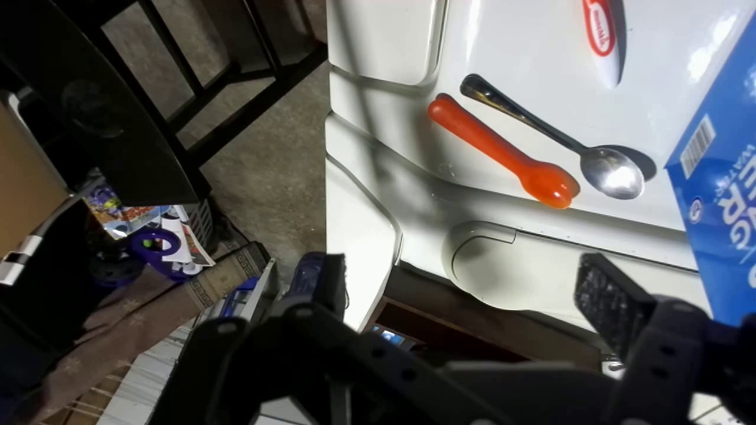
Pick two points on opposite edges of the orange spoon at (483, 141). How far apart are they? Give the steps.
Physical size ≈ 15.8 cm
Edges: (428, 106), (572, 198)
Size in the image = √((572 − 428)² + (198 − 106)²) = 171 px
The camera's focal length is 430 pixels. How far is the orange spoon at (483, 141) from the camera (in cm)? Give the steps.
Depth = focal length × physical size ÷ size in the image = 430 × 15.8 ÷ 171 = 39.7 cm
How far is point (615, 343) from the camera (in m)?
0.135
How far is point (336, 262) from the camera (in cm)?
14.8
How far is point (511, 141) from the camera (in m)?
0.392
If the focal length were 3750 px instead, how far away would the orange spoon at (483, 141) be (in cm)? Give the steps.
Depth = focal length × physical size ÷ size in the image = 3750 × 15.8 ÷ 171 = 346.5 cm
